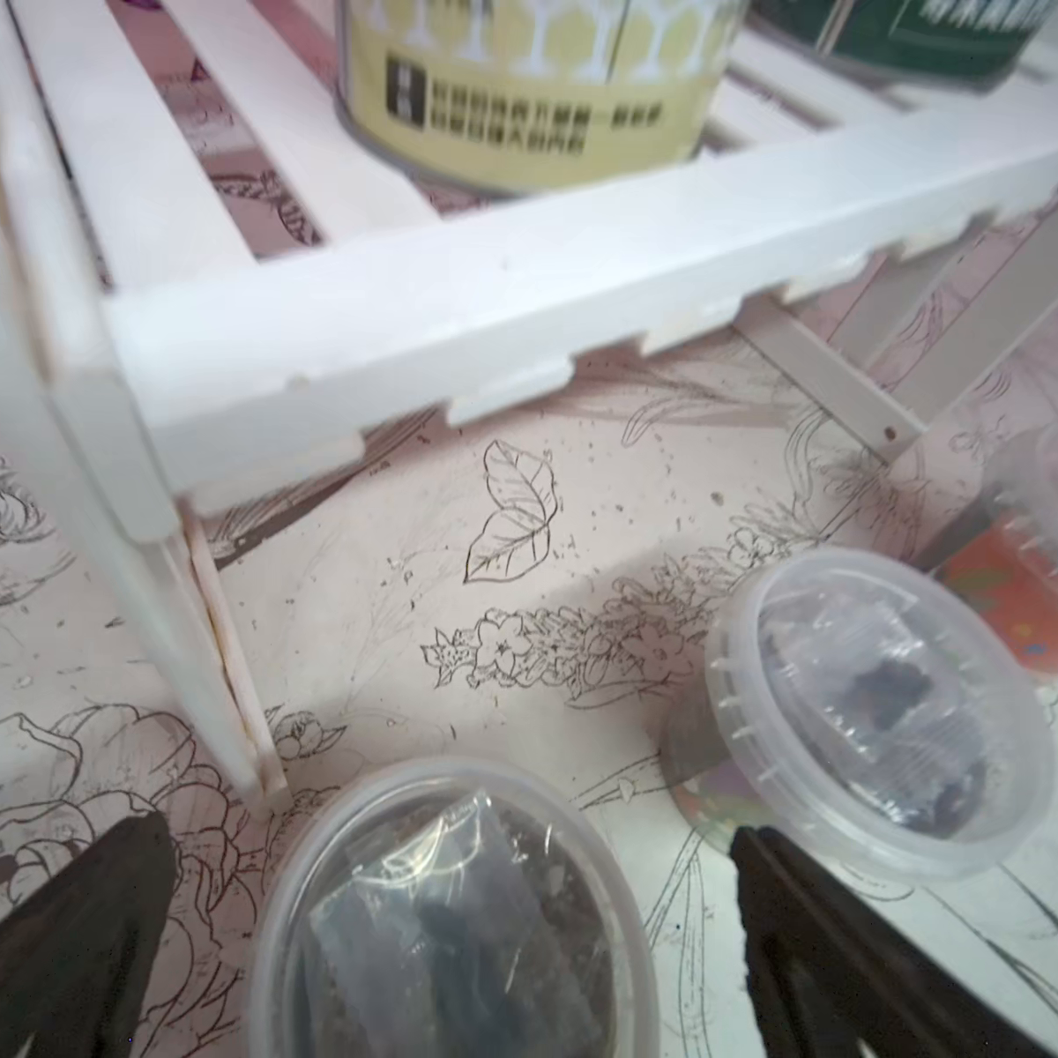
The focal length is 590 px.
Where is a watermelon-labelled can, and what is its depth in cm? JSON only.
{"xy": [510, 97], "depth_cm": 8.9}
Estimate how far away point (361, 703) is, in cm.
18.3
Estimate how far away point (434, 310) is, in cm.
6.7
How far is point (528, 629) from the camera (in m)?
0.20
